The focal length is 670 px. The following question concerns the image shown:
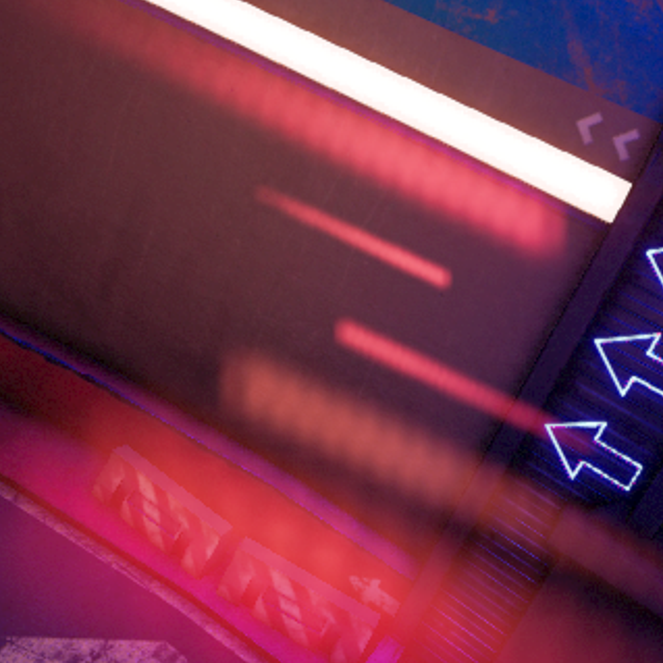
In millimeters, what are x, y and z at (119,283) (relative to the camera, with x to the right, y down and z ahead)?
(-3821, -919, 12705)

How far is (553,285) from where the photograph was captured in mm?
9630

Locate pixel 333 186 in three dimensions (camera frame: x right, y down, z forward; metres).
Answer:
(0.08, -2.40, 10.80)

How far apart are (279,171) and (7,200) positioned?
5.38m

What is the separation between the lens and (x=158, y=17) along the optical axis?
434 inches

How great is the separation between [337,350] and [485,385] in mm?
2606

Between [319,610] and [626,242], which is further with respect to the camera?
[319,610]

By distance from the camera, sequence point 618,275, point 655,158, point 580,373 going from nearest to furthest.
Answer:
point 655,158, point 618,275, point 580,373

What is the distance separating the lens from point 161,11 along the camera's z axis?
11238 millimetres

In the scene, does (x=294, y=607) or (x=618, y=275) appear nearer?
(x=618, y=275)

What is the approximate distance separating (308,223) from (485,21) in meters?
4.22

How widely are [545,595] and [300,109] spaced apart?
831cm

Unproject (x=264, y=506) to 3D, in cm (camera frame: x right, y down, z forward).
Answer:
(-110, 303, 1204)

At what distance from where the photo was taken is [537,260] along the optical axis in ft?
31.7

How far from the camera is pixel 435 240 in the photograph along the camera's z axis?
10321mm

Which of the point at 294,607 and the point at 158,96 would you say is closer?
the point at 294,607

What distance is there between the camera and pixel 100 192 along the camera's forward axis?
12282mm

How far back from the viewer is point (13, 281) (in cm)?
1332

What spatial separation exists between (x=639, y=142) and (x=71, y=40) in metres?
9.40

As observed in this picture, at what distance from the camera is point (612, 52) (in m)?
7.83

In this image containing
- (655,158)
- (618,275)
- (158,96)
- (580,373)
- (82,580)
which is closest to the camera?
(655,158)

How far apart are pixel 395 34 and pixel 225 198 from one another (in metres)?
4.03

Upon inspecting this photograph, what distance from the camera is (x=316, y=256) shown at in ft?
36.7
